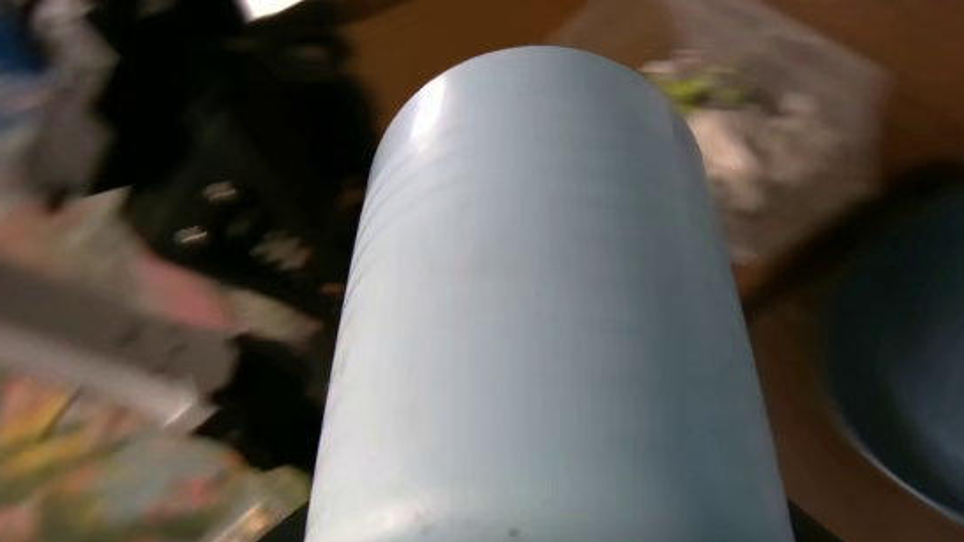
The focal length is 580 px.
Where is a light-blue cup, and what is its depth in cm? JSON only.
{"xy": [549, 488], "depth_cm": 6.4}
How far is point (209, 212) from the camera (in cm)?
17.5
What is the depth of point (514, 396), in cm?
7.0
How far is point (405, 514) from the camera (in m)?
0.064
